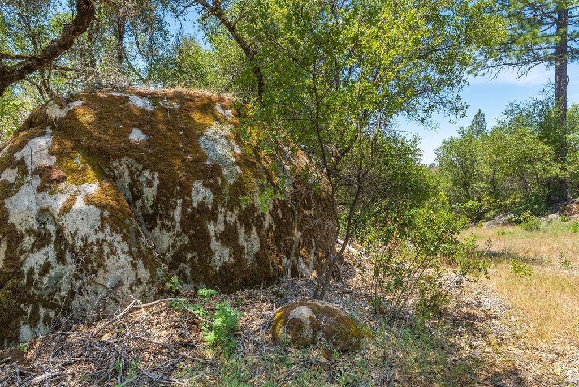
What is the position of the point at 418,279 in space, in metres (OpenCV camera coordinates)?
(1.88, 1.26, 4.44)

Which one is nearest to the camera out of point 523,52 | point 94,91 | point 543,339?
point 543,339

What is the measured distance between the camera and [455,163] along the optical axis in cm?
2678

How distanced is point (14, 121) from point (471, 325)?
15133mm

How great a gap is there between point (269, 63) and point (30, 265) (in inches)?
156

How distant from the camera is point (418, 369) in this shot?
3.24m

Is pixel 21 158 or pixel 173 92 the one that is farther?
pixel 173 92

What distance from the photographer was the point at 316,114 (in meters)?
4.12

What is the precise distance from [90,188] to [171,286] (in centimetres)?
176

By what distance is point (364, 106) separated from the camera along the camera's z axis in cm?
391

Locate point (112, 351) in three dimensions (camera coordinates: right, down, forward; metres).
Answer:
(-1.91, 1.69, 3.27)

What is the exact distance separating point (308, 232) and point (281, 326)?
2.46 metres

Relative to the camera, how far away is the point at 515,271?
5938mm

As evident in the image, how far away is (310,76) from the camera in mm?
4164

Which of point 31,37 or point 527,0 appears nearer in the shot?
point 31,37

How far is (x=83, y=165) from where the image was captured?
4.43 meters

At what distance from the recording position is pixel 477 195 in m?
25.6

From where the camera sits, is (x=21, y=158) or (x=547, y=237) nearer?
(x=21, y=158)

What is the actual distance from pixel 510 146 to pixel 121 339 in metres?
21.8

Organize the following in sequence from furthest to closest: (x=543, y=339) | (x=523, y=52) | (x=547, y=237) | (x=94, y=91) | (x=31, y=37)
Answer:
1. (x=523, y=52)
2. (x=547, y=237)
3. (x=31, y=37)
4. (x=94, y=91)
5. (x=543, y=339)

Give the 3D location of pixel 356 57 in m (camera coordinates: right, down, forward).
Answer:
(0.87, -1.78, 3.97)

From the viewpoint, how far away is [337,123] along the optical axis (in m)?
4.23

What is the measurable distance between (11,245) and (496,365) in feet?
19.8
